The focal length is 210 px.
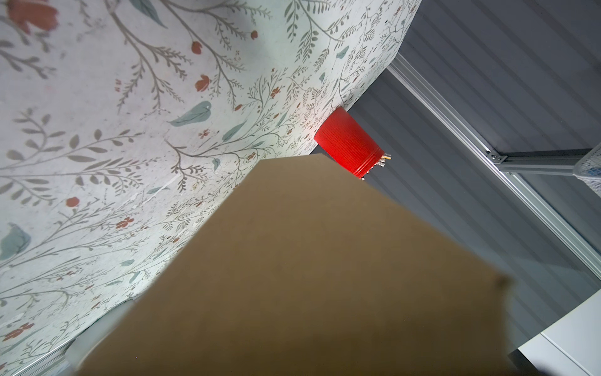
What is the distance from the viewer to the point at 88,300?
24.0 centimetres

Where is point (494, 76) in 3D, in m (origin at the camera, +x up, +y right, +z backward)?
(0.227, 0.420, -0.456)

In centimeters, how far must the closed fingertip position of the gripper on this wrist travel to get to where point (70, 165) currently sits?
13.8

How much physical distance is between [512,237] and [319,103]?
773 millimetres

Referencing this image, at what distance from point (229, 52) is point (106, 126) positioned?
0.268ft

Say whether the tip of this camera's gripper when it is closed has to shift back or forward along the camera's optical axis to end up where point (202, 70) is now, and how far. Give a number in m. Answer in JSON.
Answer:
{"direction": "forward", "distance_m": 0.039}

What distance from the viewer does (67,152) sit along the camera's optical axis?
106 millimetres

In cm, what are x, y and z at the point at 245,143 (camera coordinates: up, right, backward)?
(5.1, -6.8, -26.0)

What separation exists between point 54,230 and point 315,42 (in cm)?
24.9

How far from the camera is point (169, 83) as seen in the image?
0.122 meters

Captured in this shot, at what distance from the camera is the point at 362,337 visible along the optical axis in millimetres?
63

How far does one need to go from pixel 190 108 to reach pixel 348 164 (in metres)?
0.418

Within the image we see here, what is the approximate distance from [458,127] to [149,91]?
811 mm

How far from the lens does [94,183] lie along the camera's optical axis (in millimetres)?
131

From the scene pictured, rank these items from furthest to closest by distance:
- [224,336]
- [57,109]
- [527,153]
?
[527,153] → [57,109] → [224,336]

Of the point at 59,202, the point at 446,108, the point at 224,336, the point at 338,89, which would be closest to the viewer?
the point at 224,336

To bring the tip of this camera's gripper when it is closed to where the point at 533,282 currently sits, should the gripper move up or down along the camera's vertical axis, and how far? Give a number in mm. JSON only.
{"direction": "down", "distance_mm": 232}

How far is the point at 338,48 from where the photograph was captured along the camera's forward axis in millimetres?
269

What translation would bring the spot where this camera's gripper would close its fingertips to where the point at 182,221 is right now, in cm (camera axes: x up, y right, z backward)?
(1.0, -15.8, -18.9)

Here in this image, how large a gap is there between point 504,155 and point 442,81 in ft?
0.907

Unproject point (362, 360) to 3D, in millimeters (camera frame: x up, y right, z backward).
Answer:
(-45, 17, -59)

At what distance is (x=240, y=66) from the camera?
0.515 ft

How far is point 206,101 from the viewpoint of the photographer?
156 mm

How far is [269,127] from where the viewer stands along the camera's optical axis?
0.281 meters

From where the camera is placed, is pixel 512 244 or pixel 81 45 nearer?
pixel 81 45

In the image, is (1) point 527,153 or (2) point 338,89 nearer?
(2) point 338,89

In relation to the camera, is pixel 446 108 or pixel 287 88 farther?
pixel 446 108
